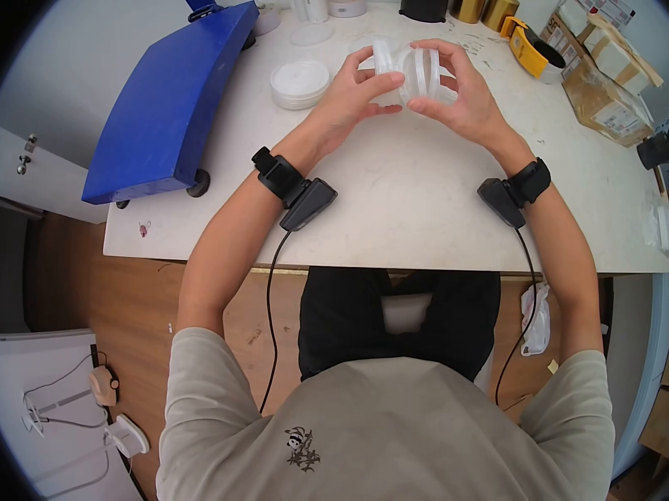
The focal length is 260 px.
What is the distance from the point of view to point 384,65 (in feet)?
0.682

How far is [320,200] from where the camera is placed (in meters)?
0.280

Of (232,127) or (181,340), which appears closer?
(181,340)

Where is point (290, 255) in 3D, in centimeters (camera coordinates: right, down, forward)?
(-5.4, 0.6, 31.8)

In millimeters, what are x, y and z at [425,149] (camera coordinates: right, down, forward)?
(120, -138, 313)

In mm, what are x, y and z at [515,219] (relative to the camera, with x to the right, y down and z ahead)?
(219, -40, 255)

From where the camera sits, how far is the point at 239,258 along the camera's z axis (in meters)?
0.280

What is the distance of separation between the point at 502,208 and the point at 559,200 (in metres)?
0.078

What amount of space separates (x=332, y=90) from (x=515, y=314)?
110.4cm

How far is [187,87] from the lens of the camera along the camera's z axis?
10.45 inches

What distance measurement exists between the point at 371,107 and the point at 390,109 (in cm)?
2.8

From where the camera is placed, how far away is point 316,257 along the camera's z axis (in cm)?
31.4

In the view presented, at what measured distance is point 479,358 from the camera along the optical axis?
432 mm

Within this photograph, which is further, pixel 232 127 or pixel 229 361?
pixel 232 127

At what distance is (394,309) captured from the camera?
0.613 meters

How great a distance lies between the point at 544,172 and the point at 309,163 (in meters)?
0.274

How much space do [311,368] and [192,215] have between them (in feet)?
1.312

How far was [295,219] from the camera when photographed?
0.938ft

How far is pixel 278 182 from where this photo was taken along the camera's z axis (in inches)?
10.34

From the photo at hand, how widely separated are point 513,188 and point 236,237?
1.059 feet
